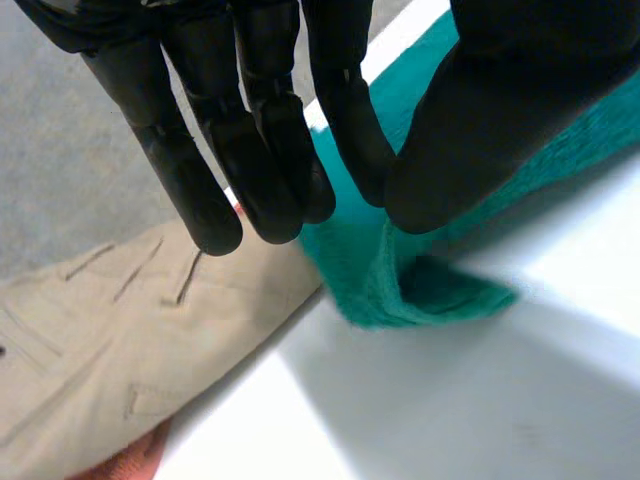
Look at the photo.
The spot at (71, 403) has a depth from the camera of 19.0 cm.
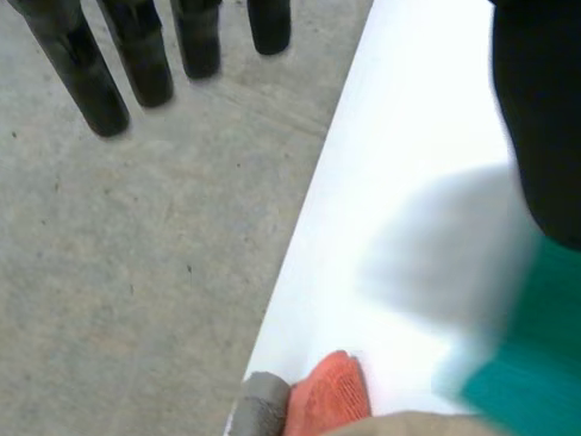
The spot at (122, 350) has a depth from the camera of 50.1 cm.
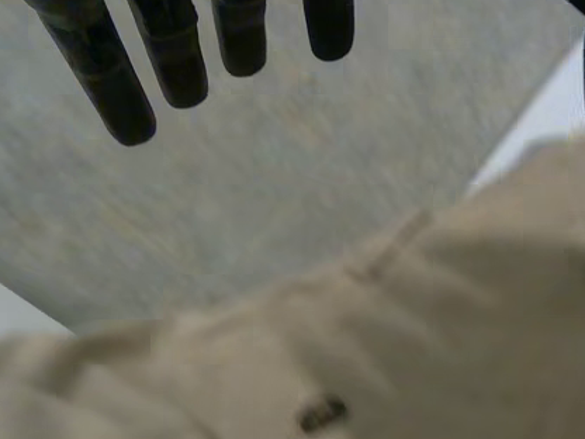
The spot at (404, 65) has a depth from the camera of 49.7 cm.
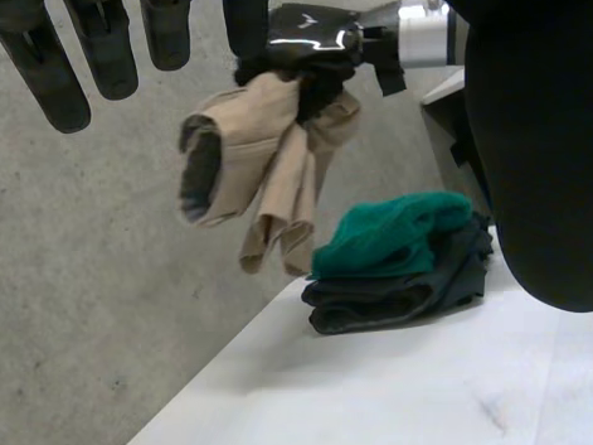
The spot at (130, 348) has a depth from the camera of 72.4 cm.
